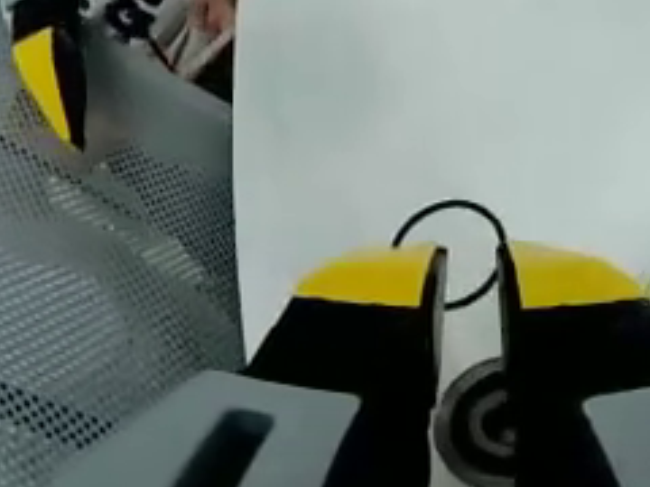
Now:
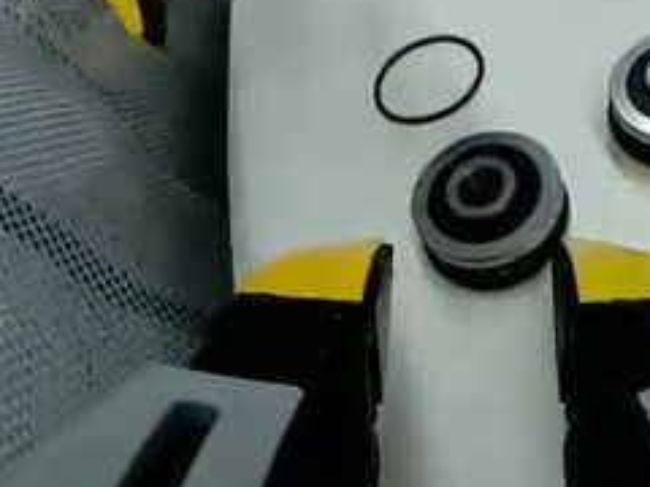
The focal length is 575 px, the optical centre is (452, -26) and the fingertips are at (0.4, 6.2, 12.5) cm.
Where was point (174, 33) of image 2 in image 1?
[153, 141]
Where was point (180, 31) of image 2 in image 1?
[160, 137]
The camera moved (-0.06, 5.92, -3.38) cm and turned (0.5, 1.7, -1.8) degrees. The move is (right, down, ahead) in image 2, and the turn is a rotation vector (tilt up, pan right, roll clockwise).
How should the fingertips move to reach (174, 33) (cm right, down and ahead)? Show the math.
Same point in image 1: (153, 141)
Lens distortion: too large to triangulate
Depth by eye ≈ 27.4 cm
Right of the camera ≈ -14.5 cm
Down from the camera ≈ 3.1 cm
Offset = (right, down, depth) - fingertips = (-14.5, 3.1, 27.4) - (0.4, 6.2, 12.5) = (-14.9, -3.1, 14.9) cm
Would closing now pinch that exact spot? no
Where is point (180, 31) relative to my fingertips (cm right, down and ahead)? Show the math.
Same point in image 1: (160, 137)
Lens distortion: too large to triangulate
Depth by eye ≈ 27.9 cm
Right of the camera ≈ -14.4 cm
Down from the camera ≈ 3.0 cm
Offset = (right, down, depth) - fingertips = (-14.4, 3.0, 27.9) - (0.4, 6.2, 12.5) = (-14.8, -3.2, 15.4) cm
Would closing now pinch that exact spot? no
